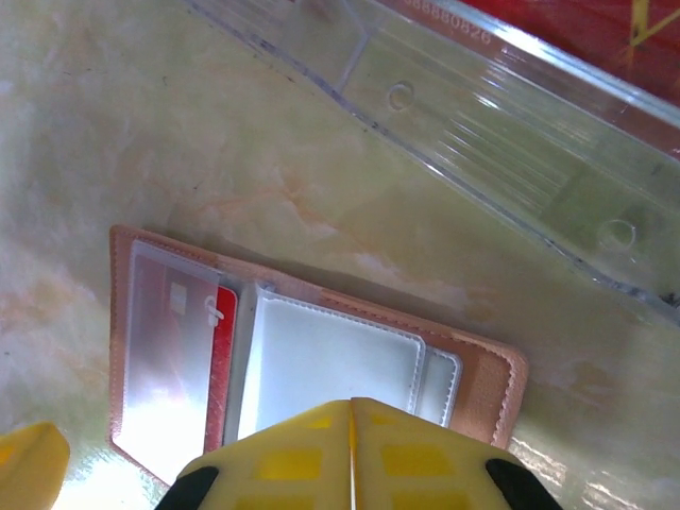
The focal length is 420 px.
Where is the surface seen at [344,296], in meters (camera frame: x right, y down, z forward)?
(0.001, 0.012, 0.125)

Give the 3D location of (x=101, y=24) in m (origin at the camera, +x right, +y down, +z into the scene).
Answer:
(-0.101, -0.097, 0.171)

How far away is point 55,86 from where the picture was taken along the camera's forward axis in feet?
0.63

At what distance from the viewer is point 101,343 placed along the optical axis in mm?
193

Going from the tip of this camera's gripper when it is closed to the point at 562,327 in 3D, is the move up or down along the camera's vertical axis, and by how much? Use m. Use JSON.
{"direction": "up", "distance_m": 0.019}

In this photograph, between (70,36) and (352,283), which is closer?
(352,283)

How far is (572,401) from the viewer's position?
98 mm

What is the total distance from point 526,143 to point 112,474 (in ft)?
0.76

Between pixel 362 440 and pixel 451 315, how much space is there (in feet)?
0.16

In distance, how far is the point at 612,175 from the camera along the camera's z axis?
0.293 feet

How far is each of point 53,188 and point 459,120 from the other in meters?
0.20

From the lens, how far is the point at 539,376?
101mm

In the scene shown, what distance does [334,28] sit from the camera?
0.12 metres

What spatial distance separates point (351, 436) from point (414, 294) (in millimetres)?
50

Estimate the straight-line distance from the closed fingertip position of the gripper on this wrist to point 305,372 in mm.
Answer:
37

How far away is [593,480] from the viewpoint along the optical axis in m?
0.10

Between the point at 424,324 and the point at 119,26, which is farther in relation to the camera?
the point at 119,26

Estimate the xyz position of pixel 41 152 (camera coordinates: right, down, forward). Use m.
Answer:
(-0.150, -0.051, 0.204)

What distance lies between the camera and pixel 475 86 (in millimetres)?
101

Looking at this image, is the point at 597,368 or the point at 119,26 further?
the point at 119,26

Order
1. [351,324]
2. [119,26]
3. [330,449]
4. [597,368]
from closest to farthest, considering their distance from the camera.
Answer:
[330,449], [597,368], [351,324], [119,26]

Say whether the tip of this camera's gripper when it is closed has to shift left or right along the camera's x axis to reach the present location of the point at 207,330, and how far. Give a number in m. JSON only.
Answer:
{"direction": "left", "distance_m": 0.049}

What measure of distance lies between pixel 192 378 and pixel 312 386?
5.5 cm

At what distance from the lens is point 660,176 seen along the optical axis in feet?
0.28

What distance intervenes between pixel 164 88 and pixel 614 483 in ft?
0.61

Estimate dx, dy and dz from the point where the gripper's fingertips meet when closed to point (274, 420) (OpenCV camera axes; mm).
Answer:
(-24, 18, 44)

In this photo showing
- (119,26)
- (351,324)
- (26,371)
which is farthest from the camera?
(26,371)
